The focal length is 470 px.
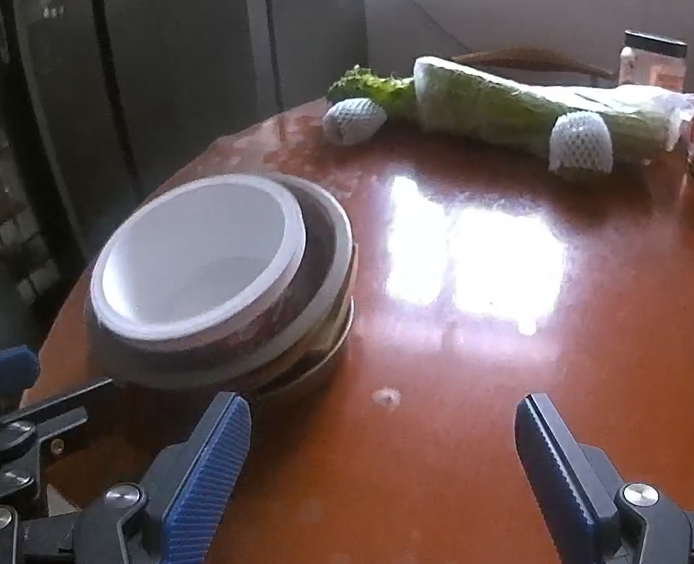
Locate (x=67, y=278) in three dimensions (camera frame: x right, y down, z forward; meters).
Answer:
(-1.150, -0.010, 1.709)

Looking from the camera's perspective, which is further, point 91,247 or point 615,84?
point 91,247

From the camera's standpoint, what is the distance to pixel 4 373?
15.7 cm

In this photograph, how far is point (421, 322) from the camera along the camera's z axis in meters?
0.28

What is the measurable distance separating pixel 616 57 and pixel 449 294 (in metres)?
1.31

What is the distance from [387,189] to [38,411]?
0.35 meters

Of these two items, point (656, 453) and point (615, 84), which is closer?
point (656, 453)

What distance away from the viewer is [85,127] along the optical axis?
122.8 centimetres

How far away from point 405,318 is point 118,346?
16.2 cm

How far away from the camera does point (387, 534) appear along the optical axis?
6.87 inches

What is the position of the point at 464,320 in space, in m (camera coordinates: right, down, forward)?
(0.069, 0.023, 0.274)

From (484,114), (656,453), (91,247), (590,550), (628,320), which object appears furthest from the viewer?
(91,247)

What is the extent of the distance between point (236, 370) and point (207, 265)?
10.4 centimetres

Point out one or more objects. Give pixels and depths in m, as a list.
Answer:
- white bowl (199, 264): 0.271 m

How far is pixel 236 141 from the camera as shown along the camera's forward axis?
570 millimetres

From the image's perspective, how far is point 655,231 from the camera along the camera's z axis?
1.095 feet

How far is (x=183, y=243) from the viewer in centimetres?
26.1

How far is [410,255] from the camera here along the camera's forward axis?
333mm
